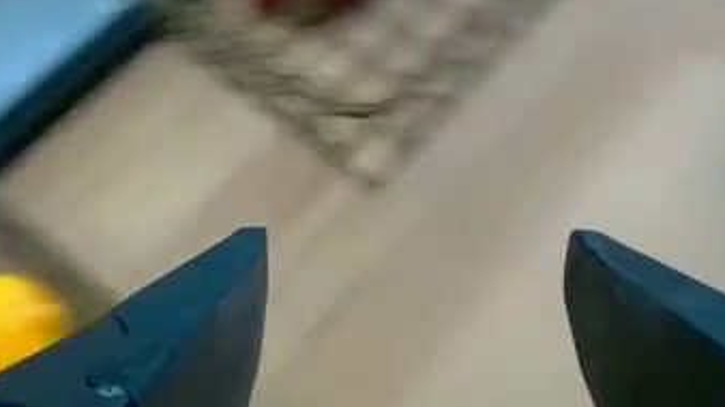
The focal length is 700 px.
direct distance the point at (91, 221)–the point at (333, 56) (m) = 0.156
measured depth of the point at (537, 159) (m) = 0.345
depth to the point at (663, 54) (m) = 0.362
